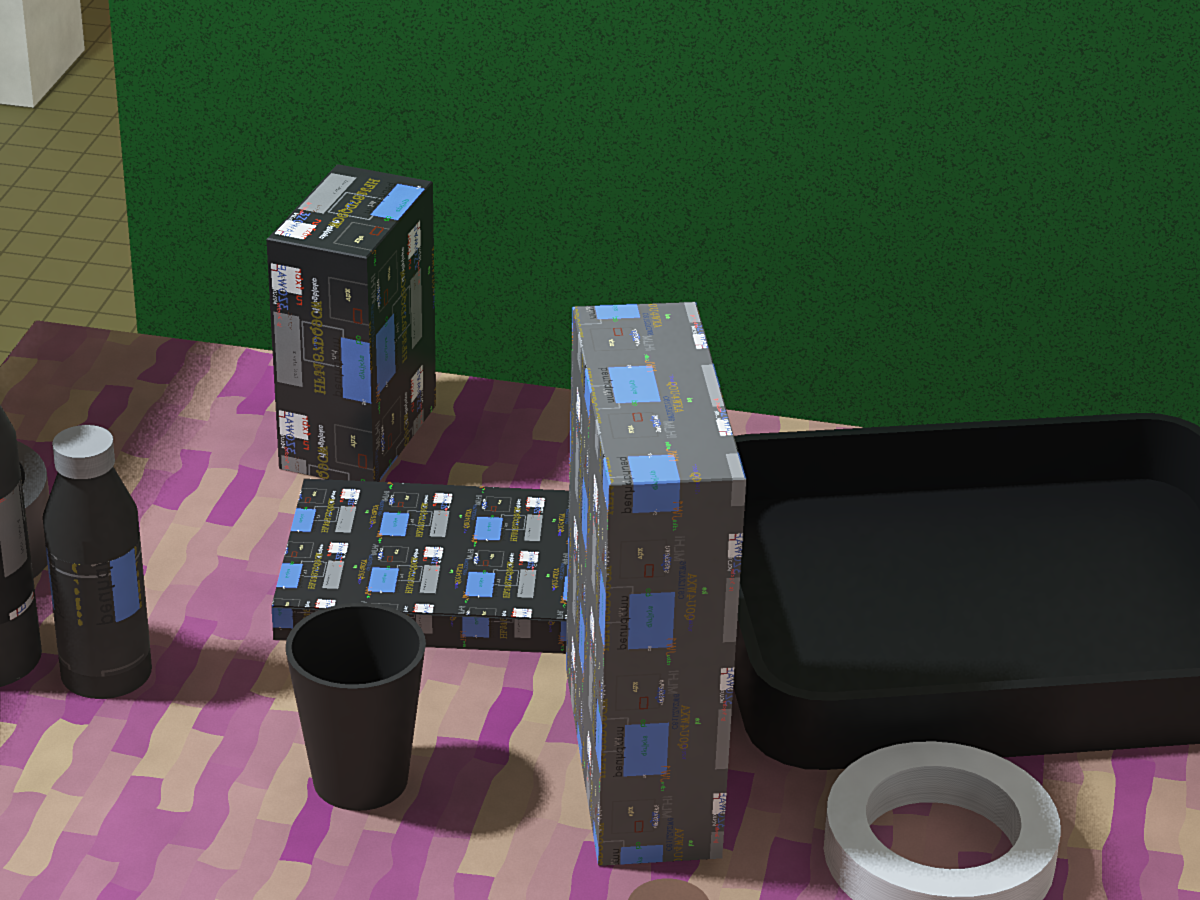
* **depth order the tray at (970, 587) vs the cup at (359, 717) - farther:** The tray.
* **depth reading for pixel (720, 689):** 1.24 metres.
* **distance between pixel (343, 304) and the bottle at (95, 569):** 0.24 metres.
